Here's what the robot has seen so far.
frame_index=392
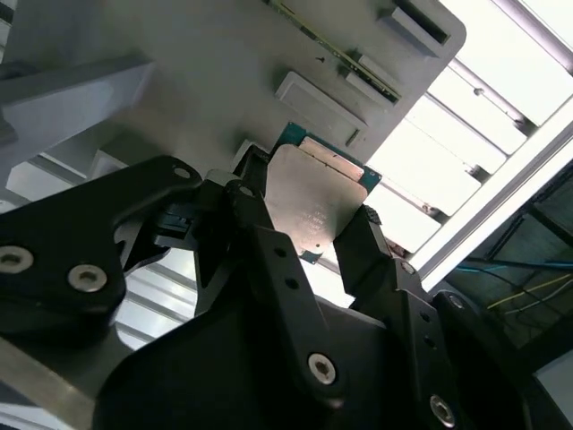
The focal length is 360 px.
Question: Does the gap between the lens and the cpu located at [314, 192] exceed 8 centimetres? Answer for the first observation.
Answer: Yes.

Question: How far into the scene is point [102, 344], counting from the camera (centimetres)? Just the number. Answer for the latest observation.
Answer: 6.3

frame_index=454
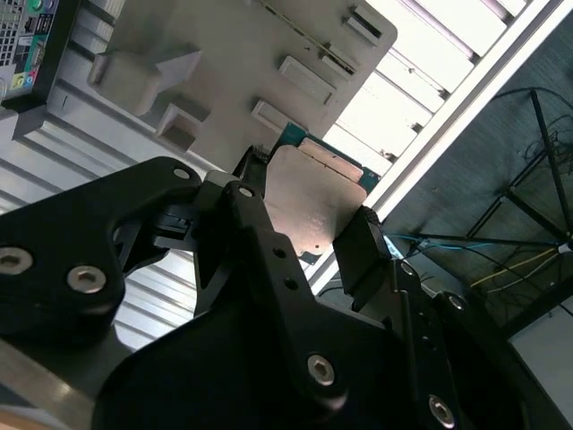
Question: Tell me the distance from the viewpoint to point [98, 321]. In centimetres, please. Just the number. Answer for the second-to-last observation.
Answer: 6.1

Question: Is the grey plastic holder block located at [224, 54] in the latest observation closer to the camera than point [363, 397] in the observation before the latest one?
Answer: No.

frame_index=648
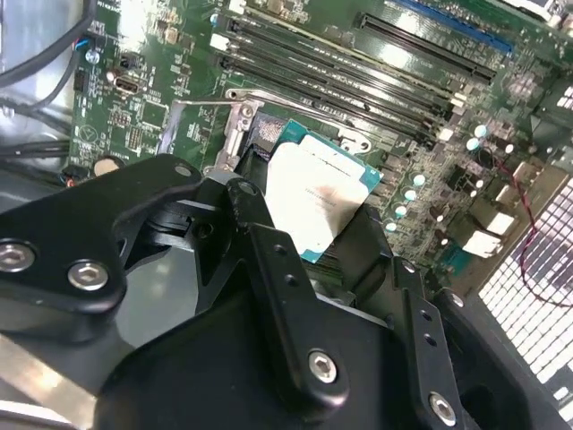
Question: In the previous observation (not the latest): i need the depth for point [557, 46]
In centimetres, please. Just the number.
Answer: 107.5

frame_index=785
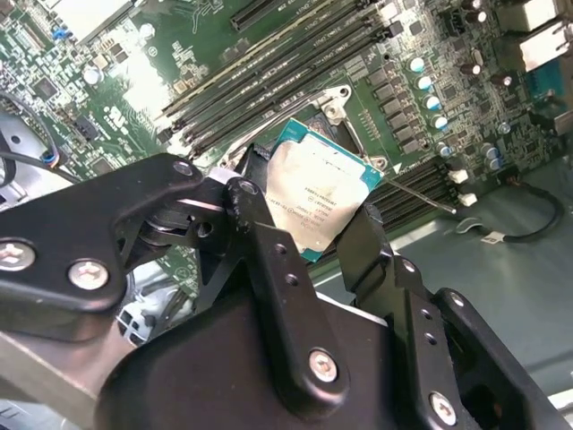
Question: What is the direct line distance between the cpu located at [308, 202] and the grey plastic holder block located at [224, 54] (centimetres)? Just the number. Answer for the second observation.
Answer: 23.7

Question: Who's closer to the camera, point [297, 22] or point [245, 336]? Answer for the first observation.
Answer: point [245, 336]

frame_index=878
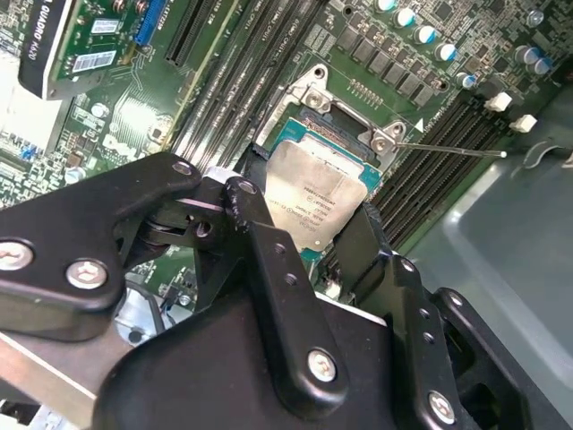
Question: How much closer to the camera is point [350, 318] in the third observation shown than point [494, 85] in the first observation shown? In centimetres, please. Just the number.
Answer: 12.6

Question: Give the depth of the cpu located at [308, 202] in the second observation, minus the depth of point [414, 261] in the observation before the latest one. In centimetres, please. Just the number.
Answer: -10.8

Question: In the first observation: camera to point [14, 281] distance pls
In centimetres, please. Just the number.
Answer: 5.7

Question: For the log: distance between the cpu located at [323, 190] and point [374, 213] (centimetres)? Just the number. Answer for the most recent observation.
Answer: 2.4

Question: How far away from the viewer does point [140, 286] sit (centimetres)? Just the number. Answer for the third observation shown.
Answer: 22.7

